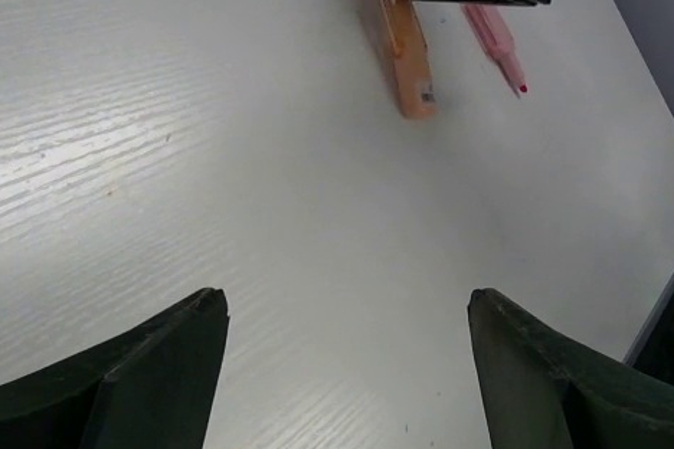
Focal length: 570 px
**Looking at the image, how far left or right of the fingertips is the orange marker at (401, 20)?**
2.6 cm to the right

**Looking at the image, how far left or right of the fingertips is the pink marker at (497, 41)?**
10.1 cm to the right

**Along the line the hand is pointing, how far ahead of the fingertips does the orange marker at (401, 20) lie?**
22.5 cm

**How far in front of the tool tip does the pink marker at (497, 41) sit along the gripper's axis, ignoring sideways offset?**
28.5 cm

